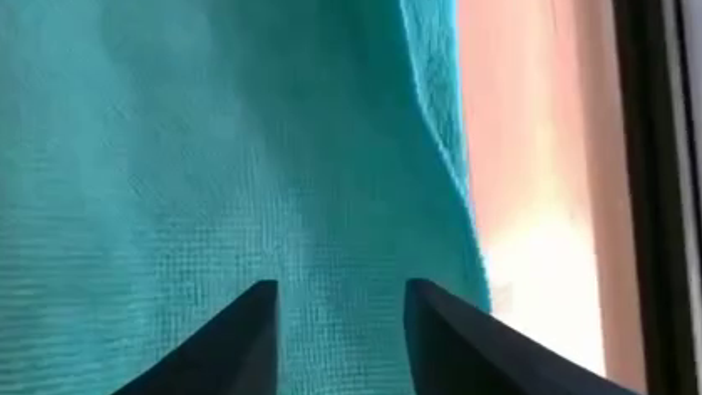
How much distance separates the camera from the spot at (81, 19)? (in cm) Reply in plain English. Roughly 12.5 cm.
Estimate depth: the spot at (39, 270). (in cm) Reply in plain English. 11.3 cm, roughly.
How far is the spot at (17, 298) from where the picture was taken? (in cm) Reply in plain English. It's roughly 11.0 cm from the lens.
